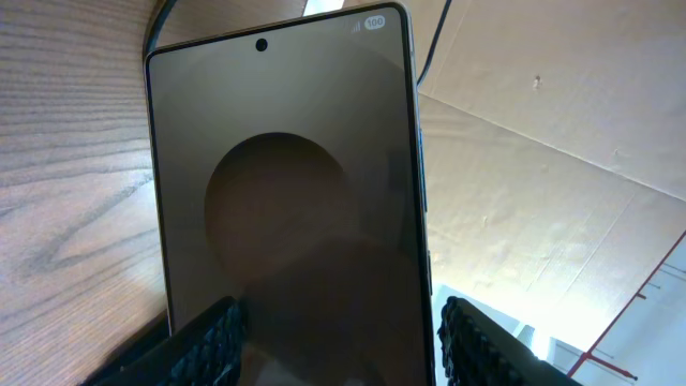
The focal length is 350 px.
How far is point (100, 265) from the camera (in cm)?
25.7
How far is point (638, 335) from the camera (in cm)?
278.6
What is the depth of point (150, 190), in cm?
27.4
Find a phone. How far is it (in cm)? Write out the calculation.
Pixel: (284, 114)
Opposite edges: (159, 215), (424, 192)
Apparent size = sqrt((424 - 159)^2 + (215 - 192)^2) = 266 px
Real size ≈ 7.1 cm
Depth = focal length * real size / apparent size = 350 * 7.1 / 266 = 9.3 cm
